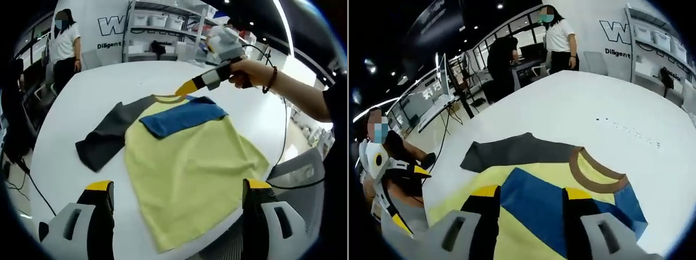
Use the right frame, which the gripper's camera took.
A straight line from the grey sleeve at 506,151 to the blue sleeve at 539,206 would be 16.0 centimeters long.
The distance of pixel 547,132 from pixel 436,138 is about 305.9 centimeters.
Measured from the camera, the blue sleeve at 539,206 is 17.1 centimeters away.
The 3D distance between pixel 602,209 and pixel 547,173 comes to 13.1 centimeters.
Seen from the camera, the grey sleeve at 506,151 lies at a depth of 28.8 centimeters.
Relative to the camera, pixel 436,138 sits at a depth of 221.5 centimeters.
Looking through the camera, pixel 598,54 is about 122.3 centimeters away.
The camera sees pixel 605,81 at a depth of 54.1 centimeters.
